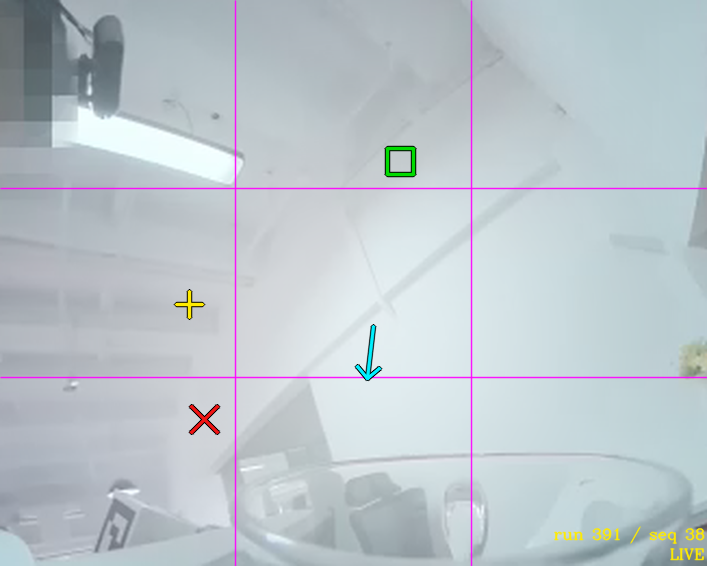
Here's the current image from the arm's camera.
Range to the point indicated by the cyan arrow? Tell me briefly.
Estimated at 205 cm.

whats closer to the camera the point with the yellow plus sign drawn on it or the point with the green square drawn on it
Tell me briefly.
I'd say the point with the green square drawn on it.

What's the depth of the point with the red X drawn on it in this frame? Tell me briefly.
Depth: 432 cm.

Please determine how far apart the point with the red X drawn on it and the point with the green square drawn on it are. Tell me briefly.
I get 410 cm.

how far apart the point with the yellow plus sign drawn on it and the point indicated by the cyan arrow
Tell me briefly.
I'd say 280 cm.

